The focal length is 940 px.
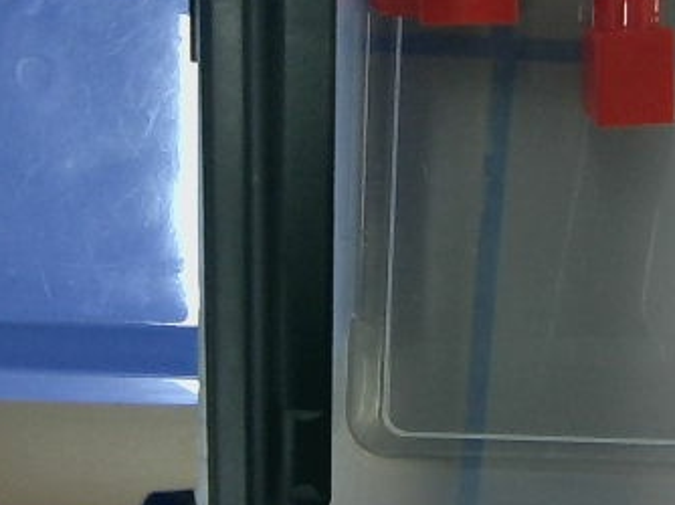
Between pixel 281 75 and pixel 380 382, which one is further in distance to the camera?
pixel 380 382

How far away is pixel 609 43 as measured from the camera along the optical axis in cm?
34.4

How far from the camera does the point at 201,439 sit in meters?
0.26

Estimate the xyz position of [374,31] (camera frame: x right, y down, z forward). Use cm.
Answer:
(1.5, -9.2, 38.5)

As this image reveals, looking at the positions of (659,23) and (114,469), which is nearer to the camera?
(659,23)

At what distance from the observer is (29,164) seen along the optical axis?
0.41 metres

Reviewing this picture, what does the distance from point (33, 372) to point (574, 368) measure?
23.8 centimetres

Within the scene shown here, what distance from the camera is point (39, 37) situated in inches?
15.66

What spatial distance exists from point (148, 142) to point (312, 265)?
0.621 feet

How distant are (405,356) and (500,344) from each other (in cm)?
4.3

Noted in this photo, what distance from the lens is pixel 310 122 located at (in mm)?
231

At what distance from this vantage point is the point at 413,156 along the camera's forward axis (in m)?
0.40

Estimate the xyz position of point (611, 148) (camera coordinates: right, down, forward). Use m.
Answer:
(0.118, -0.045, 0.395)

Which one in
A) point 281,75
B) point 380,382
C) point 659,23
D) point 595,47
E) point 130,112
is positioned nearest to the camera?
point 281,75

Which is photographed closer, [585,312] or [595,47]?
[595,47]

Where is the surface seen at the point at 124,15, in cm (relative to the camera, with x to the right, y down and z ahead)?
(-8.9, -9.9, 39.2)

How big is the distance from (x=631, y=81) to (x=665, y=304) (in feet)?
0.38

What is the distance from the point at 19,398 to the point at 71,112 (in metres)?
0.13

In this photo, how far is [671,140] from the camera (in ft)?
1.28

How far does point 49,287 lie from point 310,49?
9.76 inches

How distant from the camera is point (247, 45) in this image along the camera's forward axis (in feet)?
0.72

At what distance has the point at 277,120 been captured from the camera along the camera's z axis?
0.23 meters

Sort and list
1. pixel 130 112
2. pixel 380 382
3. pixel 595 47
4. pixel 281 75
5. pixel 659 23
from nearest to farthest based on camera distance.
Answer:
pixel 281 75 → pixel 595 47 → pixel 659 23 → pixel 130 112 → pixel 380 382
